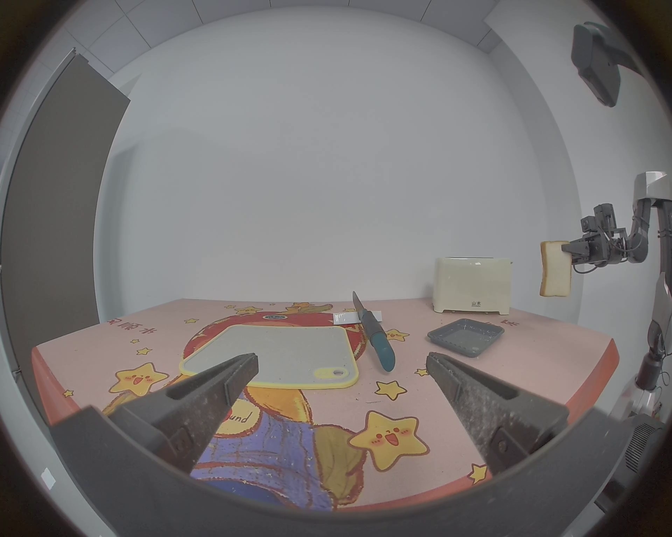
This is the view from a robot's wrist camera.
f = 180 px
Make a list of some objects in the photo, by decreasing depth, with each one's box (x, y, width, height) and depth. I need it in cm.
- cream toaster: [433, 257, 79, 58]; 42.0 cm
- dark gray square tray: [427, 318, 77, 39]; 29.5 cm
- white cutting board: [180, 325, 178, 64]; 25.6 cm
- knife with teal handle: [353, 292, 43, 80]; 24.7 cm

